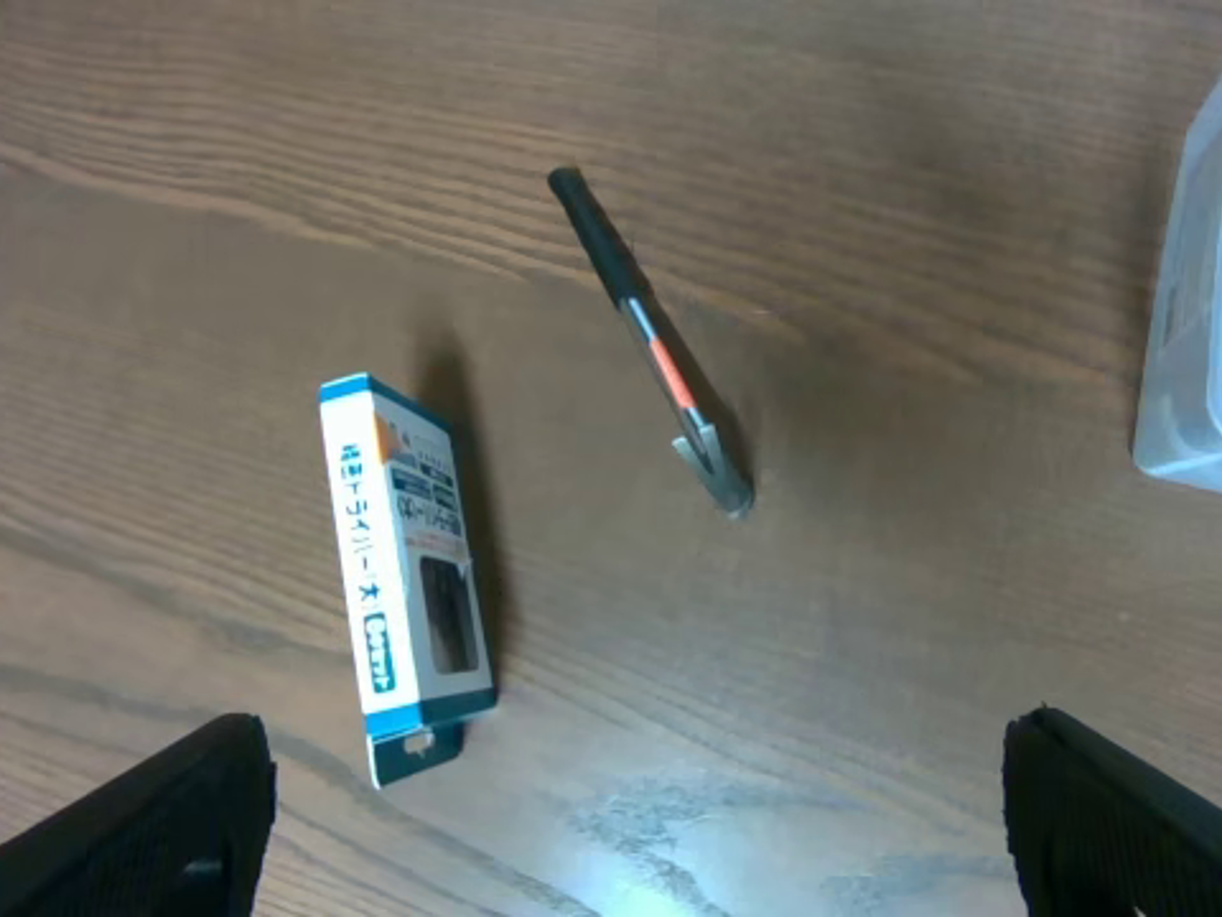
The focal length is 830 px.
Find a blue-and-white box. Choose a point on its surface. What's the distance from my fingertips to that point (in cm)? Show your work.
Where the fingertips would meet: pixel (654, 753), depth ≈ 9.5 cm
Blue-and-white box: pixel (388, 441), depth ≈ 31.3 cm
Ahead = object depth − fingertip depth = 31.3 − 9.5 = 21.8 cm
Right of the fingertips ≈ -10.3 cm
Down from the fingertips ≈ -4.1 cm
Total distance = √(ahead² + right² + down²) = √(21.8² + (-10.3)² + (-4.1)²) = 24.5 cm
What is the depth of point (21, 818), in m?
0.382
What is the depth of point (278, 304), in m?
0.415
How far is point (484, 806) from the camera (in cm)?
35.0
